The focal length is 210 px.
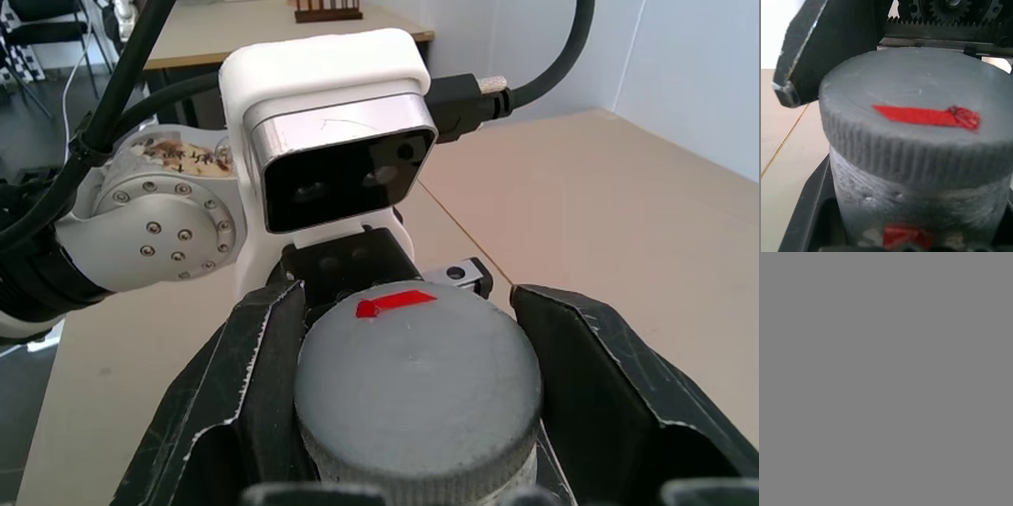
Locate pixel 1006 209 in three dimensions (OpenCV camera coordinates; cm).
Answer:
(3.7, 2.6, 6.5)

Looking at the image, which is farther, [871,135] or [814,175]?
[814,175]

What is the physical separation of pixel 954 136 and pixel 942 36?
61mm

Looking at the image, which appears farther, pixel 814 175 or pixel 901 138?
pixel 814 175

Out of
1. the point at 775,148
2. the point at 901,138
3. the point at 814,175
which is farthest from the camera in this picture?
the point at 775,148

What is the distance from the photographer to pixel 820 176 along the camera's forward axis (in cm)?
6.6

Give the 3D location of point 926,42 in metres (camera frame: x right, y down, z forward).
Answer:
(0.017, -0.037, 0.093)

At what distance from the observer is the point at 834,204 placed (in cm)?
6.1

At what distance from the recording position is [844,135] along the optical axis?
0.050 m

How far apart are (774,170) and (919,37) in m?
0.303

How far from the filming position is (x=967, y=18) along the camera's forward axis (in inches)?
3.38

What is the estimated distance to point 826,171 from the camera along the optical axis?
2.67 inches

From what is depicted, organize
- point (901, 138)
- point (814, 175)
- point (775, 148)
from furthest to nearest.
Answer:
point (775, 148), point (814, 175), point (901, 138)

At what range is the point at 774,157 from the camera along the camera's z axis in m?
0.330

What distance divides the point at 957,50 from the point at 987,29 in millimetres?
14

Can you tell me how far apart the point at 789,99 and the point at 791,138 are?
350 millimetres

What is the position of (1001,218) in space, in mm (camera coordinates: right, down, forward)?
(36, 29, 65)

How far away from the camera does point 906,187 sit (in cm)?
5.1

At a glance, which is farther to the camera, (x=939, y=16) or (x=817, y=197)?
(x=939, y=16)

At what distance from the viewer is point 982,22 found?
0.276 ft

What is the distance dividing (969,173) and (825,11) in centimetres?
5.6

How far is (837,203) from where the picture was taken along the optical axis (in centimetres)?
6.1
